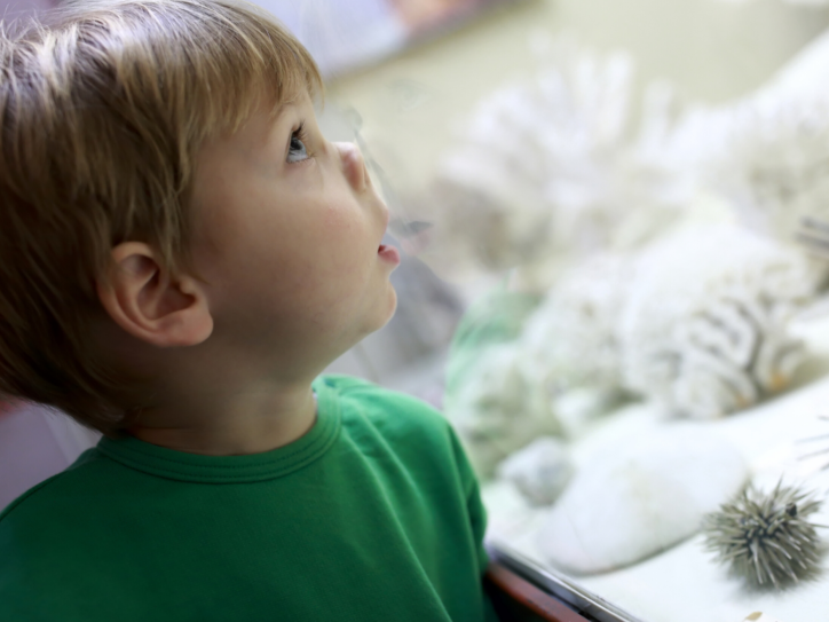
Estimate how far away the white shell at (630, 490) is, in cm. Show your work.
Opposite edges: (537, 544), (739, 449)
Actual size ≈ 18.6 cm
Size in the image = √((739 − 537)² + (544 − 449)²) = 223 px
Focal length ≈ 800 px
Depth = focal length × actual size ÷ size in the image = 800 × 18.6 ÷ 223 = 66.7 cm
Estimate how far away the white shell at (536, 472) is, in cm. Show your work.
Opposite edges: (564, 443), (519, 492)
Actual size ≈ 6.9 cm
Size in the image = √((564 − 519)² + (492 − 443)²) = 67 px
Depth = focal length × actual size ÷ size in the image = 800 × 6.9 ÷ 67 = 82.4 cm
